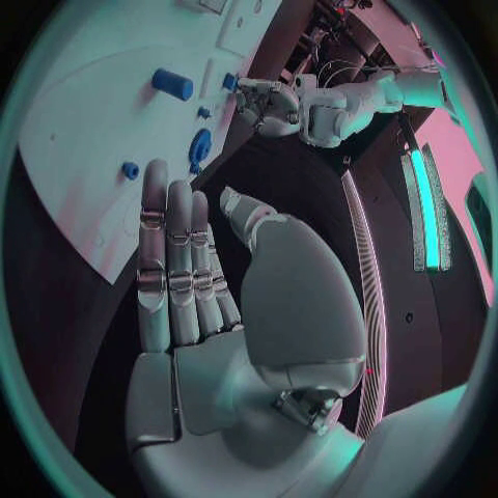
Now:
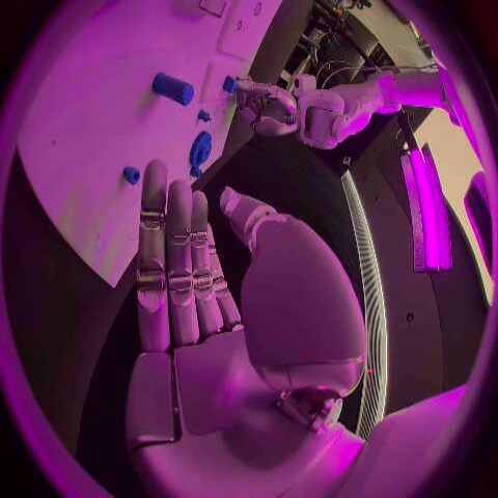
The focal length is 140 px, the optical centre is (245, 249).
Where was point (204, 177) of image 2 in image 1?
[204, 176]
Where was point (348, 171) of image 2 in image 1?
[347, 171]
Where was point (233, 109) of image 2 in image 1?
[233, 107]
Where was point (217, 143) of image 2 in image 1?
[217, 141]
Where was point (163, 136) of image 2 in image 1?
[162, 132]
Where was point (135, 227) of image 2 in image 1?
[134, 224]
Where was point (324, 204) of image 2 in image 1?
[324, 204]
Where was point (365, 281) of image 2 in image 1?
[365, 281]
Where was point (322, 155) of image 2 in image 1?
[322, 155]
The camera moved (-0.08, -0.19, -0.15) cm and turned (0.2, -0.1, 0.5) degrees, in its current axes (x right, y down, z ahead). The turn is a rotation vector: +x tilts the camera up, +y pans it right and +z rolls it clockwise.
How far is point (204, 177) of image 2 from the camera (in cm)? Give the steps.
Same point in image 1: (204, 176)
Lens distortion: too large to triangulate
Depth ≈ 38.6 cm
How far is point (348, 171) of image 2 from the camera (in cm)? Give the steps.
Same point in image 1: (347, 171)
Lens distortion: too large to triangulate
Depth ≈ 204.3 cm
